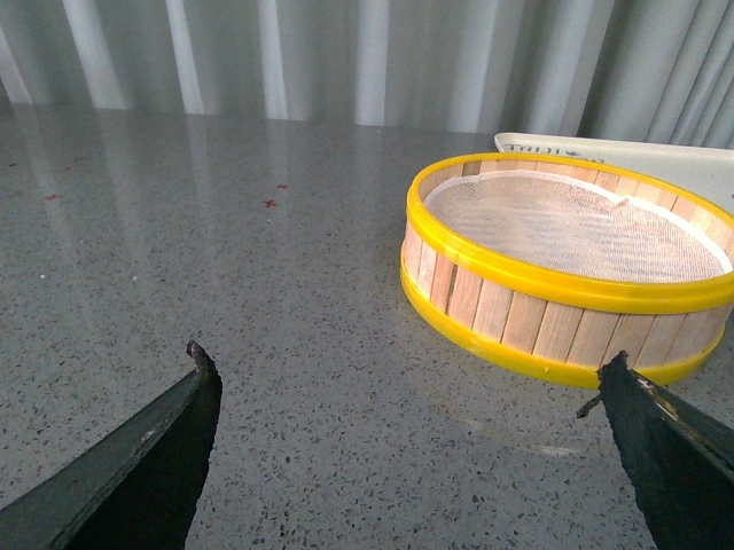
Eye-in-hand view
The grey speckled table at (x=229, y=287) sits thirty-two centimetres from the camera.
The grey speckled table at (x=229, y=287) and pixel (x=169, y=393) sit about twenty-four centimetres from each other.
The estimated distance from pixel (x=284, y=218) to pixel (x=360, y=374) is twenty-two centimetres.
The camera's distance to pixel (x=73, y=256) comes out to thirty-five centimetres.
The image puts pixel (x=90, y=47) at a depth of seventy centimetres.
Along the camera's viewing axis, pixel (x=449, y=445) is twenty-one centimetres out.
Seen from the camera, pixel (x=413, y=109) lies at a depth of seventy-two centimetres.
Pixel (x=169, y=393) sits nine centimetres from the camera.
